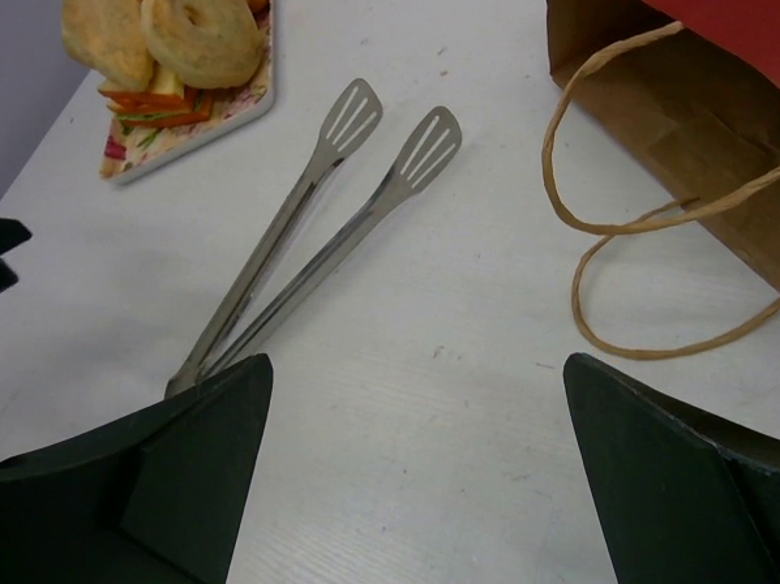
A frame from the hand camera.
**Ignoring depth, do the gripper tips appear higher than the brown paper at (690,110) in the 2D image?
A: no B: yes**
A

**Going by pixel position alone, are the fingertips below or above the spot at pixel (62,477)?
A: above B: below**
A

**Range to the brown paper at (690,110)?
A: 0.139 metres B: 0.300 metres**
B

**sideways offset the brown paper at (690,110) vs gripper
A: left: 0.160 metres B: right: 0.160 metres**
B

